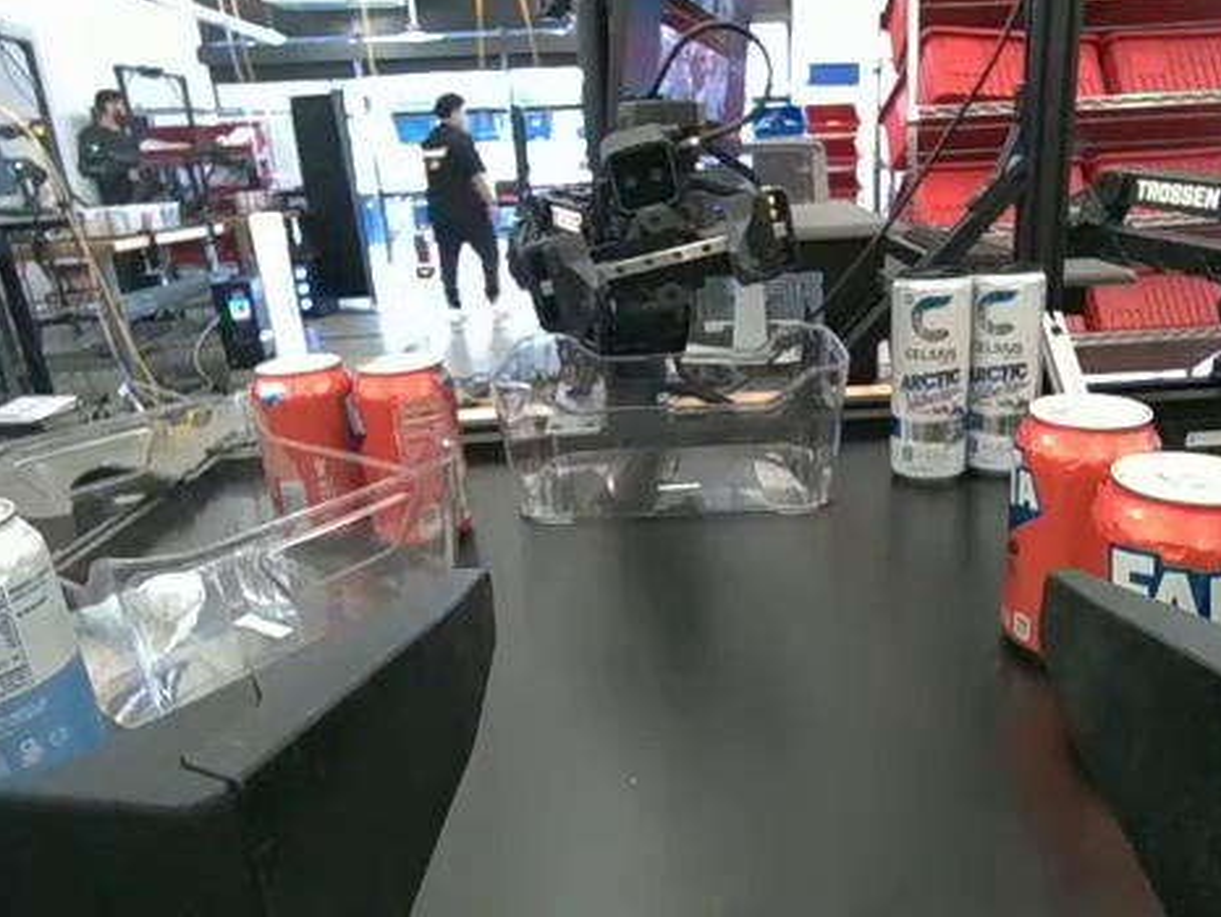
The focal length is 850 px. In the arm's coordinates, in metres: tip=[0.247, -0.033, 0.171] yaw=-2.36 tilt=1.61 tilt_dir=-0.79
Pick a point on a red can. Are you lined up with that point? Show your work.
Red can: pixel (1188, 520)
Spot straight below the gripper: below the picture
Error right in the picture ≈ 0.151 m
Error up in the picture ≈ 0.175 m
Picture right, in the arm's axes = (cos(yaw), sin(yaw)) = (cos(-2.36), sin(-2.36)) = (-0.710, -0.704)
Picture up, in the arm's axes = (-sin(yaw), cos(yaw)) = (0.704, -0.710)
Move = error right * picture right + error up * picture up = 0.151 * (-0.710, -0.704) + 0.175 * (0.704, -0.710) = (0.016, -0.231) m
New position = tip + move = (0.247, -0.033) + (0.016, -0.231) = (0.263, -0.264) m
Distance to move = sqrt(0.016^2 + (-0.231)^2) = 0.232 m
Lined up (within 0.02 m)? 0.232 >= 0.02, so no
